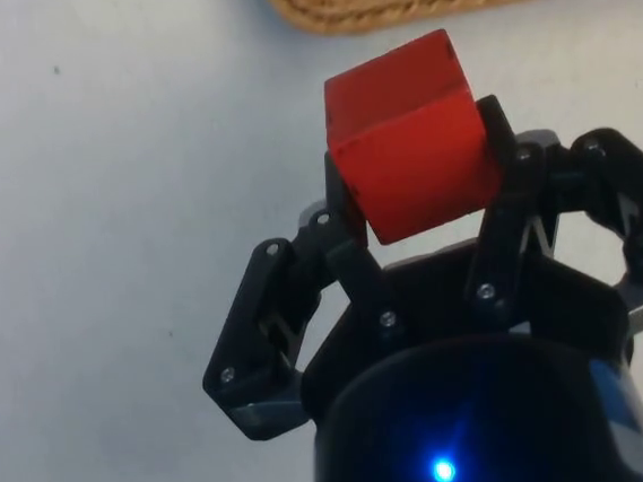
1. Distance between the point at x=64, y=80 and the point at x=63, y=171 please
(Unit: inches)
2.2
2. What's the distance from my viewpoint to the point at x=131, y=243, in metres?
0.456
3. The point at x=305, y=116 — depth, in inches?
16.6
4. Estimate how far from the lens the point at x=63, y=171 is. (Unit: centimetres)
43.4
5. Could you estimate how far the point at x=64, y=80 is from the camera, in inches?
16.1
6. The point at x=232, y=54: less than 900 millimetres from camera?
Yes
